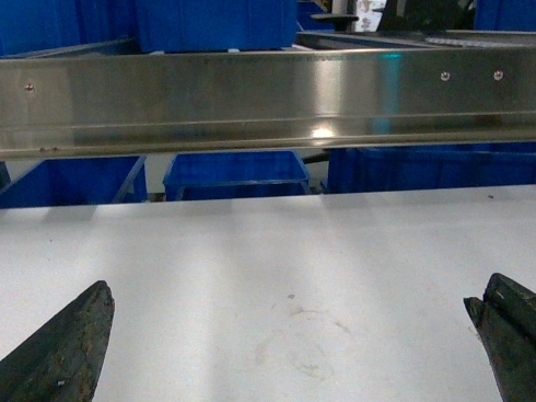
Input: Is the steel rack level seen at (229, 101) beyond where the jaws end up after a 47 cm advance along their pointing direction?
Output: Nope
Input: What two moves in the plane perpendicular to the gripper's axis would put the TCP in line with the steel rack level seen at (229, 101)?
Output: Left 3.8 cm, down 7.2 cm
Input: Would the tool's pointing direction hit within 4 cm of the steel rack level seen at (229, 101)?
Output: Nope
